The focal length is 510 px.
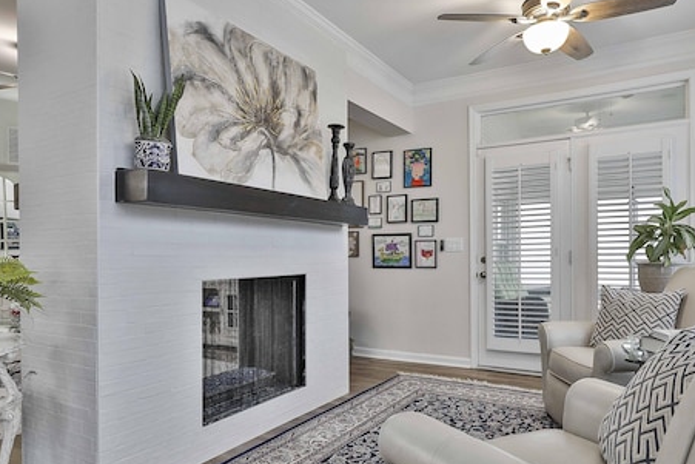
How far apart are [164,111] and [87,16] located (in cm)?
48

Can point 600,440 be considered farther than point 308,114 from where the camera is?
No

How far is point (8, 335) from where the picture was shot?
235cm

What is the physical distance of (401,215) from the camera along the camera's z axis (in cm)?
506

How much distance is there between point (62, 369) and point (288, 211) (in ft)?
4.50

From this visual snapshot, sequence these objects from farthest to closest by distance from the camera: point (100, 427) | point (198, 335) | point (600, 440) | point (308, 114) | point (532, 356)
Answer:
point (532, 356)
point (308, 114)
point (198, 335)
point (100, 427)
point (600, 440)

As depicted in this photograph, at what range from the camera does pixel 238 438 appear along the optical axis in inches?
110

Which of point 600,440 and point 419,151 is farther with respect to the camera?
point 419,151

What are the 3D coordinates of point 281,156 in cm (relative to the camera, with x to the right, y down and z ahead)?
(-40, -45, 313)

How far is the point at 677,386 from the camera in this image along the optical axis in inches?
40.0

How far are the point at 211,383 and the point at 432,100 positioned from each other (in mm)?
3389

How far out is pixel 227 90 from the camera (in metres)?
2.74

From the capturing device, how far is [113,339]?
7.12 ft

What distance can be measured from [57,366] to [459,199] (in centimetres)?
354

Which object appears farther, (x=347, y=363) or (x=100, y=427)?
(x=347, y=363)

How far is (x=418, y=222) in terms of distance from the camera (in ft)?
16.4

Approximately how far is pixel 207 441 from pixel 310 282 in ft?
3.99

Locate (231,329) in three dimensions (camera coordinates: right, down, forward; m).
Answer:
(-0.67, 0.57, 2.97)

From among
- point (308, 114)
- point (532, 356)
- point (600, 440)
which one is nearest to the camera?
point (600, 440)

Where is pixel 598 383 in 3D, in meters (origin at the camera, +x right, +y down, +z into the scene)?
(0.87, 0.52, 1.70)

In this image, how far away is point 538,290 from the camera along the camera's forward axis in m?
4.33

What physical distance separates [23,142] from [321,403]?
91.0 inches

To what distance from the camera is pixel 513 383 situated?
4.04m
